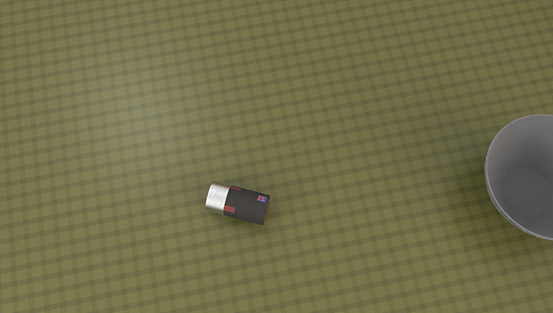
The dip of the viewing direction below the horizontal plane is 71 degrees.
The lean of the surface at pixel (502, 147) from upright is 32 degrees.
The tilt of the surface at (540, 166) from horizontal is 49 degrees.
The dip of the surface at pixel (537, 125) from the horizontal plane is 67 degrees.
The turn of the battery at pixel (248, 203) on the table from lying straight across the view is 15 degrees.
